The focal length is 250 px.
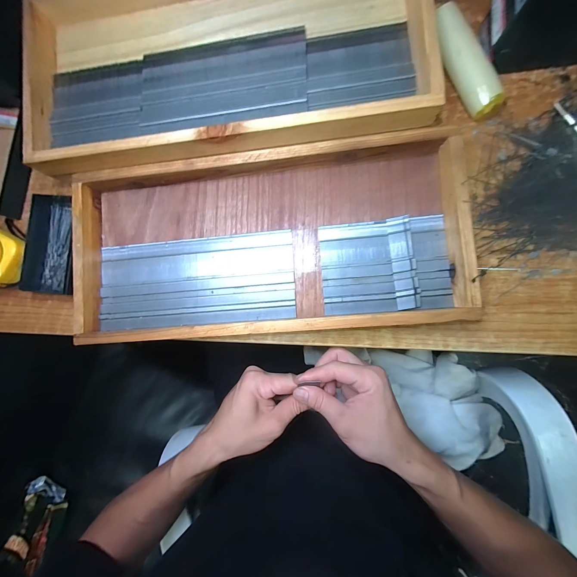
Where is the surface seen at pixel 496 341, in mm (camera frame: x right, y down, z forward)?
(224, 57, 270)

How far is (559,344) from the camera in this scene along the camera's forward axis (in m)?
0.263

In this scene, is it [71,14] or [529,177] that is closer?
[529,177]

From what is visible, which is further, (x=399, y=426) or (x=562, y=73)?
(x=562, y=73)

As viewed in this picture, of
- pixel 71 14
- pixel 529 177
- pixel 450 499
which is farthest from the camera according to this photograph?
pixel 71 14

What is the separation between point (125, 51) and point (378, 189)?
0.343m

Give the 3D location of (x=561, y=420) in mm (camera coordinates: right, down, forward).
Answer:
(364, 176, 334)

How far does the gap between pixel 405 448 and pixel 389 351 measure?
22.1cm

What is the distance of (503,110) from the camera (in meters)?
0.279

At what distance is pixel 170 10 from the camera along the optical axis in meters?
0.288

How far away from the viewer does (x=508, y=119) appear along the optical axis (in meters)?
0.280

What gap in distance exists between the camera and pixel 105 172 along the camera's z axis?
290 mm

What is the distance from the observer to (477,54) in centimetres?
26.2

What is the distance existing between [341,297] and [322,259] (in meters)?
0.048

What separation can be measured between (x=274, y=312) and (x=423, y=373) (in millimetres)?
300

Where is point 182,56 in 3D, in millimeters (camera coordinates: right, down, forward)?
(-120, -264, 285)

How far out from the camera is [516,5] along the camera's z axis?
22.7cm

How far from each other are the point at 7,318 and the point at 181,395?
1.371 feet

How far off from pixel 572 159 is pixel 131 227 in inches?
19.91

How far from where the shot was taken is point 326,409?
10.33 inches

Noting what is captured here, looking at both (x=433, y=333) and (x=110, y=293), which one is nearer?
(x=433, y=333)

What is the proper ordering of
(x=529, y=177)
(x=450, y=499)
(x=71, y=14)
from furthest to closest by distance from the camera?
(x=71, y=14) > (x=529, y=177) > (x=450, y=499)

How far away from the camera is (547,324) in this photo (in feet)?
0.869
